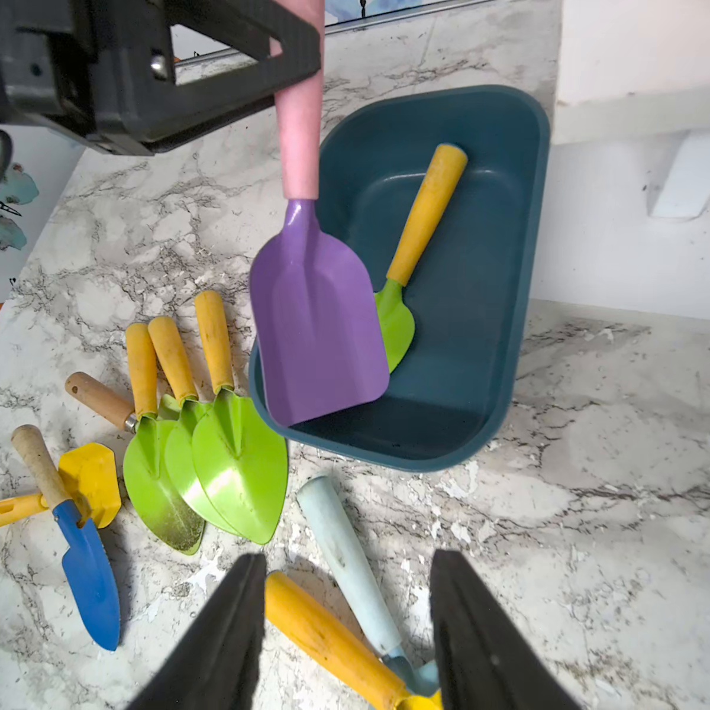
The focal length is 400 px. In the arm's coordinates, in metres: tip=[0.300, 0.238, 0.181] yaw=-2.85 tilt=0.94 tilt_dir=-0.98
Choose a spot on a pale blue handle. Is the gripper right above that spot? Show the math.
Pale blue handle: pixel (345, 554)
Spot straight below the gripper: (443, 559)
Gap right in the image: about -0.057 m
Gap up in the image: about 0.001 m
Image right, in the arm's axes = (cos(yaw), sin(yaw)) = (cos(-2.85), sin(-2.85)) = (-0.958, -0.287)
Image up, in the arm's axes = (-sin(yaw), cos(yaw)) = (0.287, -0.958)
Move = gap right * image right + gap up * image up = -0.057 * (-0.958, -0.287) + 0.001 * (0.287, -0.958) = (0.055, 0.015) m
New position = tip + move = (0.300, 0.238) + (0.055, 0.015) = (0.355, 0.253) m
Distance to move = sqrt(0.055^2 + 0.015^2) = 0.057 m
Lined up (within 0.02 m)? 0.057 >= 0.02, so no
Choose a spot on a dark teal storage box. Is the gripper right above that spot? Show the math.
Dark teal storage box: pixel (461, 368)
Spot straight below the gripper: (443, 559)
Gap right in the image: about 0.024 m
Gap up in the image: about 0.111 m
Image right, in the arm's axes = (cos(yaw), sin(yaw)) = (cos(-2.85), sin(-2.85)) = (-0.958, -0.287)
Image up, in the arm's axes = (-sin(yaw), cos(yaw)) = (0.287, -0.958)
Move = gap right * image right + gap up * image up = 0.024 * (-0.958, -0.287) + 0.111 * (0.287, -0.958) = (0.009, -0.113) m
New position = tip + move = (0.300, 0.238) + (0.009, -0.113) = (0.309, 0.125) m
Distance to move = sqrt(0.009^2 + (-0.113)^2) = 0.113 m
Lined up (within 0.02 m)? 0.113 >= 0.02, so no
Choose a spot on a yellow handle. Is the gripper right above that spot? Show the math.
Yellow handle: pixel (320, 639)
Spot straight below the gripper: (443, 559)
Gap right in the image: about -0.070 m
Gap up in the image: about -0.041 m
Image right, in the arm's axes = (cos(yaw), sin(yaw)) = (cos(-2.85), sin(-2.85)) = (-0.958, -0.287)
Image up, in the arm's axes = (-sin(yaw), cos(yaw)) = (0.287, -0.958)
Move = gap right * image right + gap up * image up = -0.070 * (-0.958, -0.287) + (-0.041) * (0.287, -0.958) = (0.055, 0.059) m
New position = tip + move = (0.300, 0.238) + (0.055, 0.059) = (0.355, 0.297) m
Distance to move = sqrt(0.055^2 + 0.059^2) = 0.081 m
Lined up (within 0.02 m)? 0.081 >= 0.02, so no
